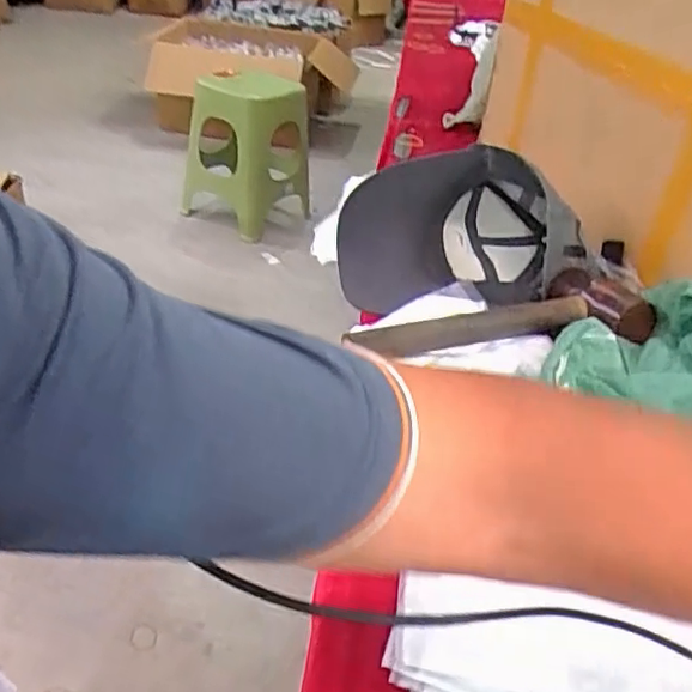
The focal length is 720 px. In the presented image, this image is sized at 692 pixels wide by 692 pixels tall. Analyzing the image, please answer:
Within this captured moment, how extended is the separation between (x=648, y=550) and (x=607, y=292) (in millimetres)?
472

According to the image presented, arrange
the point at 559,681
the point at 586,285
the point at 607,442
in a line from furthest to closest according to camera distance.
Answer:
the point at 586,285, the point at 559,681, the point at 607,442

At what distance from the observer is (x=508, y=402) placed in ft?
0.864

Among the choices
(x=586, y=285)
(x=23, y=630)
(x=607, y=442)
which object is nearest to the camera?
(x=607, y=442)

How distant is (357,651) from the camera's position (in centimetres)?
43.0

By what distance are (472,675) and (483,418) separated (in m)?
0.225

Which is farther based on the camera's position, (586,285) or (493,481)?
(586,285)

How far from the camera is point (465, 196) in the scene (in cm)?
77.3

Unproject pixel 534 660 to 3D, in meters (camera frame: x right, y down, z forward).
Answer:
(0.112, 0.186, 0.427)

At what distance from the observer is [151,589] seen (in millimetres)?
1289

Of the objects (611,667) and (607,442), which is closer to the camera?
(607,442)

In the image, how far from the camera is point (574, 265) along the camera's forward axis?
2.545 ft

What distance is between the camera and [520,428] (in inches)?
10.25

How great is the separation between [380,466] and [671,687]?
11.98 inches

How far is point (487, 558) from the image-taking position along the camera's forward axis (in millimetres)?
270

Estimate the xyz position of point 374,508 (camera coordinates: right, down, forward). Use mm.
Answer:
(9, 53, 237)

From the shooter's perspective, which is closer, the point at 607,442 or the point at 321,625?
the point at 607,442

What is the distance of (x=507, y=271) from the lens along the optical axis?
82.5cm

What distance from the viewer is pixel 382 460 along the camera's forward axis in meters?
0.237

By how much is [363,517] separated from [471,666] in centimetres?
23.5

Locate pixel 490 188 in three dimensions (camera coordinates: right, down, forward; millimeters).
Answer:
(151, -165, 756)

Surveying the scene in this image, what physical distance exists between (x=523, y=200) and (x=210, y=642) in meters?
0.924

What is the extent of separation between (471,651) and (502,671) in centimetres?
2.0
